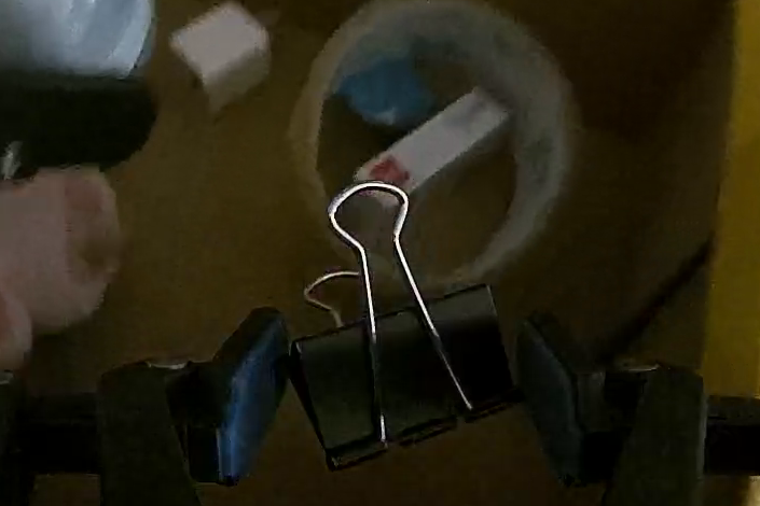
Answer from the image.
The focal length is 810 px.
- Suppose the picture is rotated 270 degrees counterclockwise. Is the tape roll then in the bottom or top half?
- Bottom
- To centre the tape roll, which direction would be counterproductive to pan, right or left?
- Left
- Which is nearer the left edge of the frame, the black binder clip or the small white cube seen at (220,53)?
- The small white cube
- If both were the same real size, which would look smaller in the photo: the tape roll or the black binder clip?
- The tape roll
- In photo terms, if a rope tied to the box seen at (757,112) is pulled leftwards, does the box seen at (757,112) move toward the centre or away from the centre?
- Toward the centre
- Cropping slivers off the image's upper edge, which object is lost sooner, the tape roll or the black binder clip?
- The tape roll
